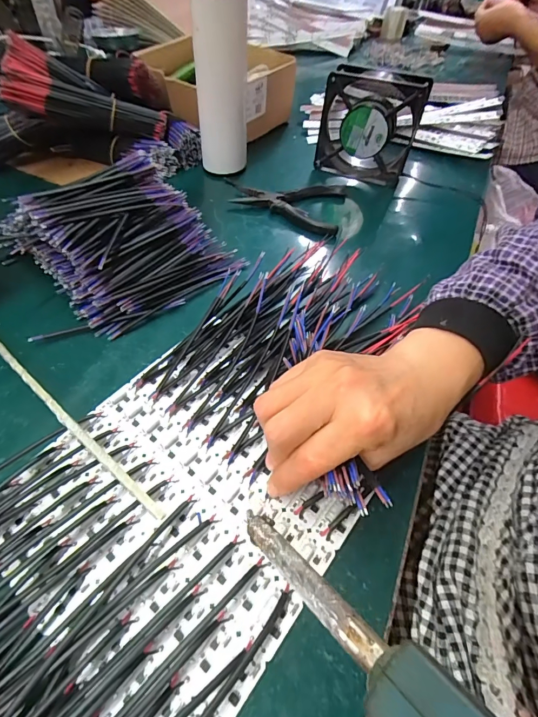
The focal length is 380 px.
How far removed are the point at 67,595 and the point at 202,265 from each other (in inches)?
11.98

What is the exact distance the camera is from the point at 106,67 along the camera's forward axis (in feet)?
1.58

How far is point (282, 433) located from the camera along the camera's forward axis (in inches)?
8.39

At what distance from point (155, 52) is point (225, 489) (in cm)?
69.9

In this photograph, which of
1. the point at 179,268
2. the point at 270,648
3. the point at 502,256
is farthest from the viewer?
the point at 179,268

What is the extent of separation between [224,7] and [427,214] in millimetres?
324

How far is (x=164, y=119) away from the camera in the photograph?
50.8 cm

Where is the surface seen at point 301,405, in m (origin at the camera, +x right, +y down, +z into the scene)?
(0.017, 0.027, 0.217)

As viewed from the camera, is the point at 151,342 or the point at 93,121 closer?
the point at 151,342

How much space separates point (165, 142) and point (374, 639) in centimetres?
56.6

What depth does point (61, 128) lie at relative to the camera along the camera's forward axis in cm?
46.9

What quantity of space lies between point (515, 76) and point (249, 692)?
1.35 m

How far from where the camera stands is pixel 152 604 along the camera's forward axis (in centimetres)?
21.3

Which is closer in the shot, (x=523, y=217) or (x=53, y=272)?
(x=53, y=272)

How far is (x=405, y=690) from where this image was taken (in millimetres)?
124

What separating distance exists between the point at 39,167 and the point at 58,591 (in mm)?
547

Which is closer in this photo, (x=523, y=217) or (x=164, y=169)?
(x=164, y=169)

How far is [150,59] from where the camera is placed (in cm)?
60.7

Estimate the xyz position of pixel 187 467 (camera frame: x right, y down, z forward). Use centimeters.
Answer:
(-5.9, 7.7, 26.5)

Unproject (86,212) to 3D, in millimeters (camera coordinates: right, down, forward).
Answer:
(-181, -143, 353)

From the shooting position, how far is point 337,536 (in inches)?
9.65

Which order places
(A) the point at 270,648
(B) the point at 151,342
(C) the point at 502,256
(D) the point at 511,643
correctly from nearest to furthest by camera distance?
1. (A) the point at 270,648
2. (D) the point at 511,643
3. (C) the point at 502,256
4. (B) the point at 151,342

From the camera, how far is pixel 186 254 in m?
0.39
